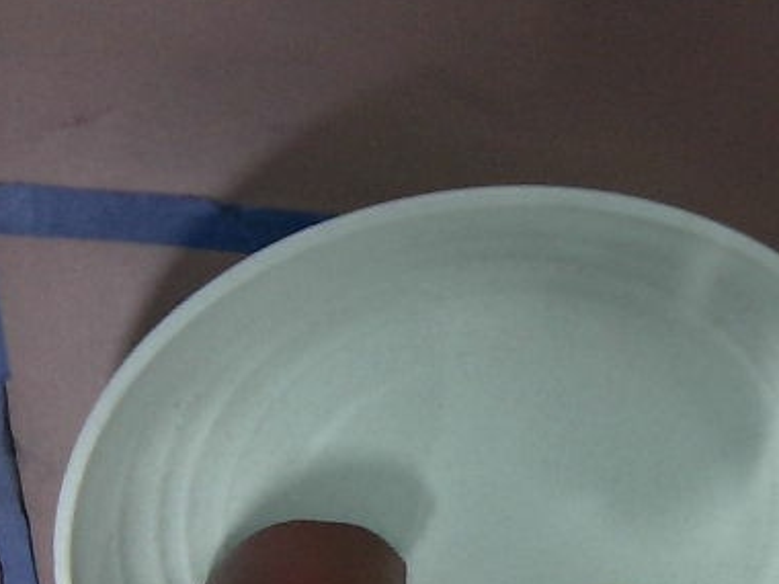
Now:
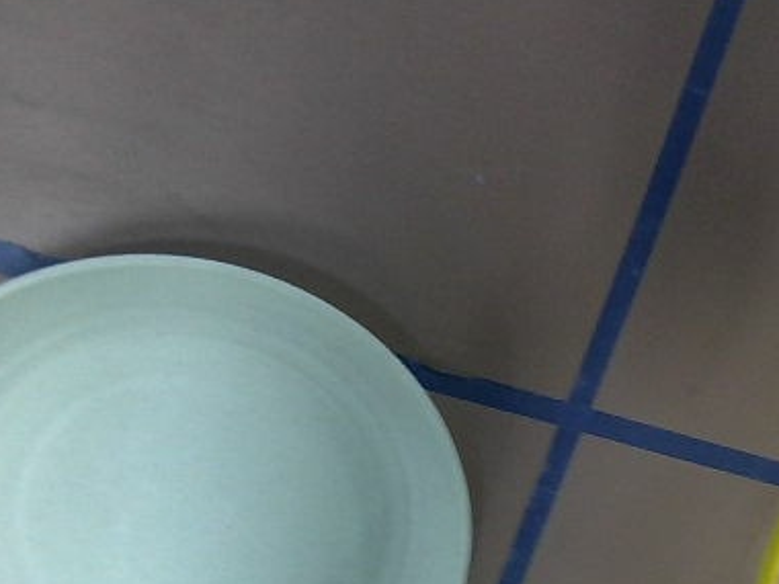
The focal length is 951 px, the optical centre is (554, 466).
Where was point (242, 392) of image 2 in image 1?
[568, 362]
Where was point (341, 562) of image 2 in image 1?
[712, 562]
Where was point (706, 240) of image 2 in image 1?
out of view
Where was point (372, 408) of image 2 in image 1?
[763, 359]
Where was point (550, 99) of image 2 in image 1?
out of view
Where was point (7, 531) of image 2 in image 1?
hidden
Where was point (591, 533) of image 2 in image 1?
out of view
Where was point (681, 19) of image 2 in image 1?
out of view
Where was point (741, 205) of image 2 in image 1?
out of view
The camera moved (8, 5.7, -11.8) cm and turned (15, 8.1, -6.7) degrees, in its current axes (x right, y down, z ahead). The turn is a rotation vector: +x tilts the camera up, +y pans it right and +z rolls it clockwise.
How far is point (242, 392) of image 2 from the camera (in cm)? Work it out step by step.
Same point in image 1: (568, 362)
Lens distortion: small
Without the rotation = (568, 362) rotated by (-15, -8.1, 6.7) degrees = (430, 607)
Disparity in y = 607 - 392 = 215 px
Pixels from centre = 607 - 466 = 141 px
Depth = (focal length * move down - pixels from centre * move ahead) / disparity = (951 * 5.7 - 141 * (-11.8)) / 215 = (5420.7 - (-1663.8)) / 215 = 7084.5 / 215 = 33.0 cm
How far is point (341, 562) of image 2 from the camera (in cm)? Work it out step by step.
Same point in image 1: (712, 562)
Lens distortion: small
Without the rotation = (712, 562) rotated by (-15, -8.1, 6.7) degrees = (553, 835)
Disparity in y = 835 - 562 = 273 px
Pixels from centre = 835 - 466 = 369 px
Depth = (focal length * move down - pixels from centre * move ahead) / disparity = (951 * 5.7 - 369 * (-11.8)) / 273 = (5420.7 - (-4354.2)) / 273 = 9774.9 / 273 = 35.8 cm
